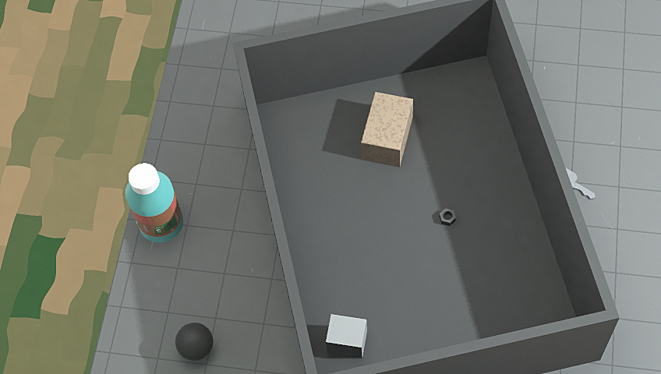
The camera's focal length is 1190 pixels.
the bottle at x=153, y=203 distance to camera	1.2 m
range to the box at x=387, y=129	1.3 m
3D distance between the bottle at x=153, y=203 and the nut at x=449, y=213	0.3 m
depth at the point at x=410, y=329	1.3 m
